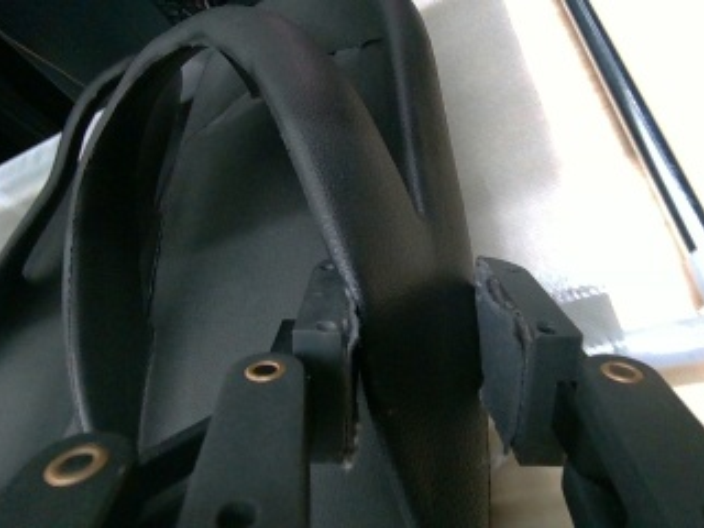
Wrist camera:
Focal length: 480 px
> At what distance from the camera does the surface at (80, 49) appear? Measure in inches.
57.6 inches
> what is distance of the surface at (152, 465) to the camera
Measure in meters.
0.063 meters
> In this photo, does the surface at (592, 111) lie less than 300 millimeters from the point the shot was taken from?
yes
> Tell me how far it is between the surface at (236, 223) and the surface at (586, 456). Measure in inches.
5.8 inches
